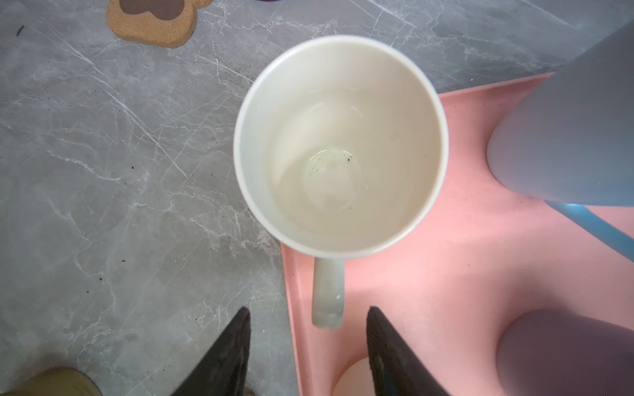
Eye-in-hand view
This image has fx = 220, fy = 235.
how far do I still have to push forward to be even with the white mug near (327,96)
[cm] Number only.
6.4
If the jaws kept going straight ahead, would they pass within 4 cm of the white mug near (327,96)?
No
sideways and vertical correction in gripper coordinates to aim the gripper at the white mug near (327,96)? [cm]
1.1 right and 7.8 up
